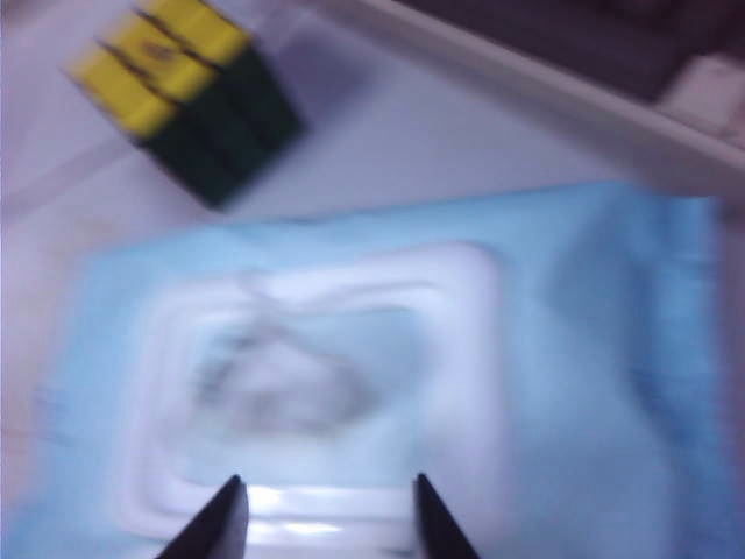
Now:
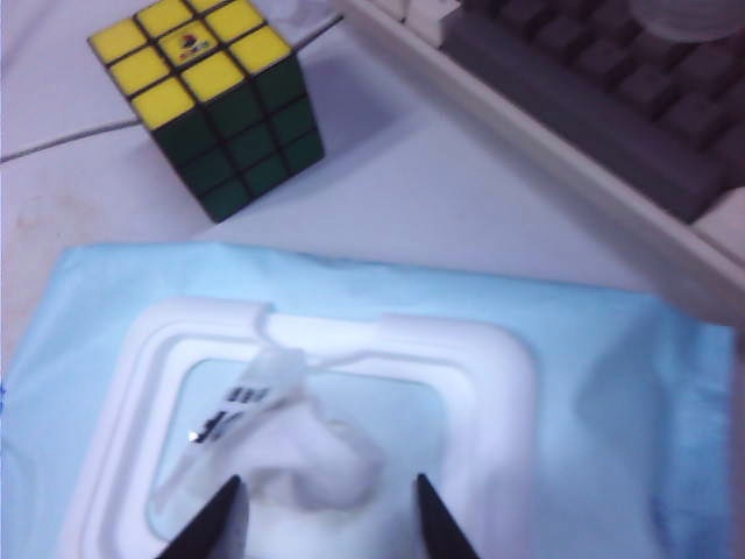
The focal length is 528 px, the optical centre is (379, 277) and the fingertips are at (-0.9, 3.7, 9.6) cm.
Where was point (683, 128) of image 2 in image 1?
[634, 12]
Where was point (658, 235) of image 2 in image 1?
[623, 123]
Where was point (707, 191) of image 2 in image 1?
[667, 66]
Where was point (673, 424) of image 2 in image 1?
[652, 299]
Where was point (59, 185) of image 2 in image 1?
[77, 211]
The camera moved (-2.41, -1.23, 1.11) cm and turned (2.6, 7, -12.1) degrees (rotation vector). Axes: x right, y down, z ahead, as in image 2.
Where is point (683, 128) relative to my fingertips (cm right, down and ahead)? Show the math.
Same point in image 1: (634, 12)
Lens distortion: small
Corrected for the turn = (634, 12) rotated by (-2.6, -7, 12.1) degrees = (598, 102)
Disparity in x = 598 - 683 = -85 px
Pixels from centre = 598 - 379 = 219 px
Depth = (focal length * move right - pixels from centre * move ahead) / disparity = (528 * (-2.41) - 219 * 1.11) / (-85) = (-1272.48 - 243.09) / (-85) = -1515.57 / (-85) = 17.8 cm
Right of the camera = (x - centre x) * depth / focal length = (683 - 379) * 17.8 / 528 = 10.2 cm
Down from the camera = (y - centre y) * depth / focal length = (128 - 277) * 17.8 / 528 = -5.0 cm
Offset = (right, down, depth) - fingertips = (10.2, -5.0, 17.8) - (-0.9, 3.7, 9.6) = (11.1, -8.7, 8.2) cm
Between the fingers? no
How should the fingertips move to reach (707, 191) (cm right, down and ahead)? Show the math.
Same point in image 1: (667, 66)
Lens distortion: small
Corrected for the turn = (667, 66) rotated by (-2.6, -7, 12.1) degrees = (617, 158)
Disparity in x = 617 - 707 = -90 px
Pixels from centre = 617 - 379 = 238 px
Depth = (focal length * move right - pixels from centre * move ahead) / disparity = (528 * (-2.41) - 238 * 1.11) / (-90) = (-1272.48 - 264.18) / (-90) = -1536.66 / (-90) = 17.1 cm
Right of the camera = (x - centre x) * depth / focal length = (707 - 379) * 17.1 / 528 = 10.6 cm
Down from the camera = (y - centre y) * depth / focal length = (191 - 277) * 17.1 / 528 = -2.8 cm
Offset = (right, down, depth) - fingertips = (10.6, -2.8, 17.1) - (-0.9, 3.7, 9.6) = (11.5, -6.5, 7.5) cm
Between the fingers? no
